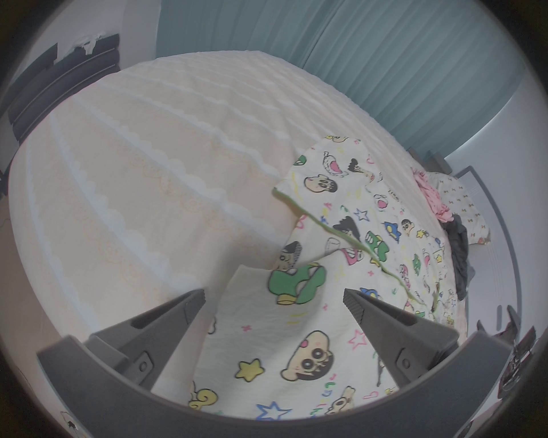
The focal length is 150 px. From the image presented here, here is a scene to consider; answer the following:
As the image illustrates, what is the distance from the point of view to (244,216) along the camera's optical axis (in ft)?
0.447

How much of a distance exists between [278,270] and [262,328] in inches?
1.76

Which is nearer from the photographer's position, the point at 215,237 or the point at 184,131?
the point at 215,237

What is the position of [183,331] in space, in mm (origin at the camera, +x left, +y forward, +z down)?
(50, 61, 62)

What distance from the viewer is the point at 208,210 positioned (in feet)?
0.413

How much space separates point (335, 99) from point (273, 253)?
799mm

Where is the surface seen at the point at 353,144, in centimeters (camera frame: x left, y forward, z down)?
(-14.9, 23.7, -14.0)

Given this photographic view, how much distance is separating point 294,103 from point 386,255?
0.370m

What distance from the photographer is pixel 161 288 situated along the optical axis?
8.6cm

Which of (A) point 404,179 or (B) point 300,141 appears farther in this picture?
(A) point 404,179

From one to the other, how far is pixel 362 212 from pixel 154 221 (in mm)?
258

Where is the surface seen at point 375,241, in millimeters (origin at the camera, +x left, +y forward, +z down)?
(-151, 192, 34)

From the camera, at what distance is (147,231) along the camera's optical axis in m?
0.098

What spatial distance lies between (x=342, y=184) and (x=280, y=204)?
0.104 meters

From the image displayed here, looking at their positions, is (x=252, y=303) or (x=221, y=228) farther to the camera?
(x=221, y=228)

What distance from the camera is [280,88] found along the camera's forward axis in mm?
328

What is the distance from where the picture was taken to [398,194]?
1.078 feet

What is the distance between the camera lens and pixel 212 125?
17.5 centimetres

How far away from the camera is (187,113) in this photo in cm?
17.0

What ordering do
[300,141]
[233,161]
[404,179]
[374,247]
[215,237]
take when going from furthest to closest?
1. [404,179]
2. [300,141]
3. [374,247]
4. [233,161]
5. [215,237]

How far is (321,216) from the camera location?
0.528ft

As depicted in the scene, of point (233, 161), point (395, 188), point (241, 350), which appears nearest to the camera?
point (241, 350)

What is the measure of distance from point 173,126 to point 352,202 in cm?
27.3
